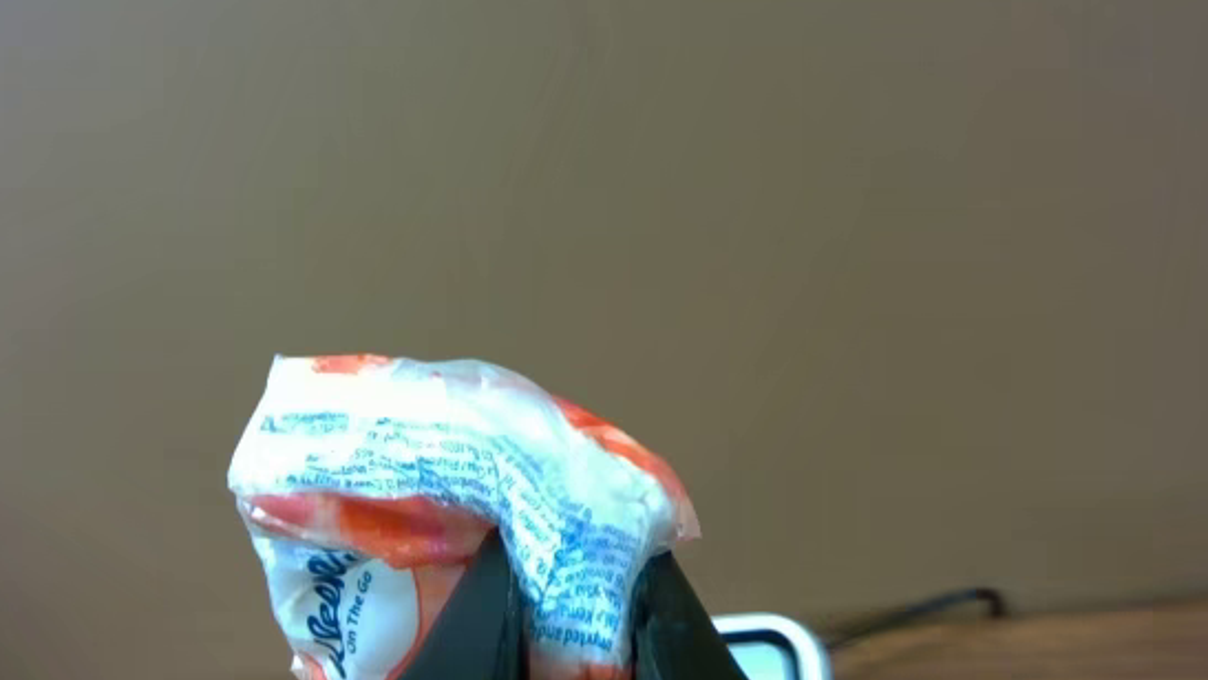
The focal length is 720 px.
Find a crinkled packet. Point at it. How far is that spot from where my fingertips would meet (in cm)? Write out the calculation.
Where the fingertips would meet: at (579, 562), depth ≈ 9.5 cm
Crinkled packet: at (407, 455), depth ≈ 9.5 cm
Forward = object depth − fingertip depth = 9.5 − 9.5 = 0.0 cm
Right of the fingertips ≈ -2.3 cm
Down from the fingertips ≈ -1.4 cm
Distance = √(forward² + right² + down²) = √(0.0² + (-2.3)² + (-1.4)²) = 2.7 cm
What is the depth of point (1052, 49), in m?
0.261
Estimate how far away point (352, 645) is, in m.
0.106
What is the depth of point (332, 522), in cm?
9.9
